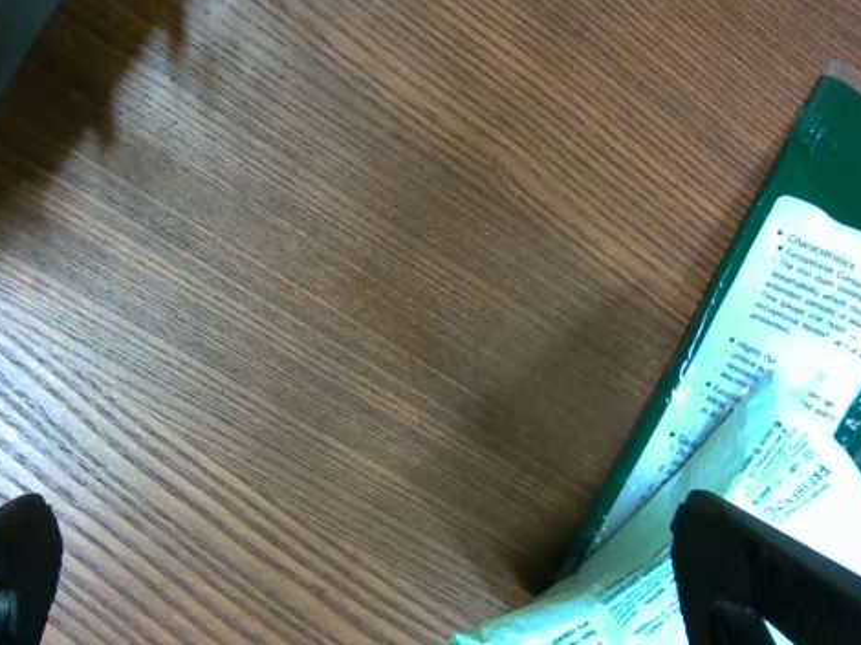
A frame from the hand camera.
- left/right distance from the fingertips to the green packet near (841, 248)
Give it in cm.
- Around 14.1 cm to the right.
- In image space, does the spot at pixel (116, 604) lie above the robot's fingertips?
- No.
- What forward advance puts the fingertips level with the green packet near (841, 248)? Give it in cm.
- That'd be 9.6 cm.
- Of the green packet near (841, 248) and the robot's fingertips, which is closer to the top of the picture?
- The green packet near (841, 248) is closer to the top edge than the robot's fingertips.
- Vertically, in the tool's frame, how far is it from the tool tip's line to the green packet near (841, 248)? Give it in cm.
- It's 1.3 cm up.
